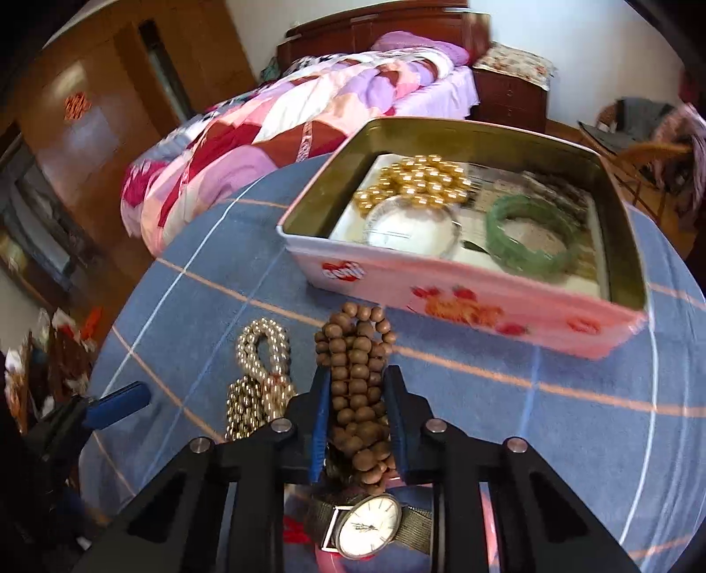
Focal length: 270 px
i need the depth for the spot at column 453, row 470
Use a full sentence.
Measured from the camera, the spot at column 453, row 470 is 5.7 centimeters away.
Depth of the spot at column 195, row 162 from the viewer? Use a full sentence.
Along the camera's viewing axis, the spot at column 195, row 162 is 61.4 centimeters out.
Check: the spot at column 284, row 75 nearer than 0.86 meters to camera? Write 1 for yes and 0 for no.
0
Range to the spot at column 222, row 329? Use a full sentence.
Measured from the camera, the spot at column 222, row 329 is 16.9 centimeters away.
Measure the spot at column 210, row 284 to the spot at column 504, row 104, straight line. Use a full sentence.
The actual distance between the spot at column 210, row 284 and the spot at column 504, row 104 is close to 199.4 centimeters.
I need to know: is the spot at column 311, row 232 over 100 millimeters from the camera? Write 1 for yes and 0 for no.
1
